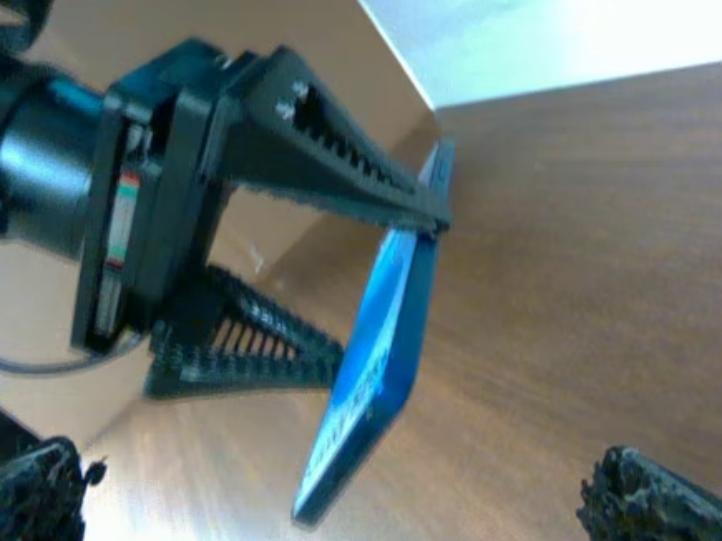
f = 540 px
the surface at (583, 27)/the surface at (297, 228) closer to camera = The surface at (583, 27).
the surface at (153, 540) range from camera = 51cm.
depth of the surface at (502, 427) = 37cm.
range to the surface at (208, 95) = 13cm.
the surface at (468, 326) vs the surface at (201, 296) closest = The surface at (201, 296).
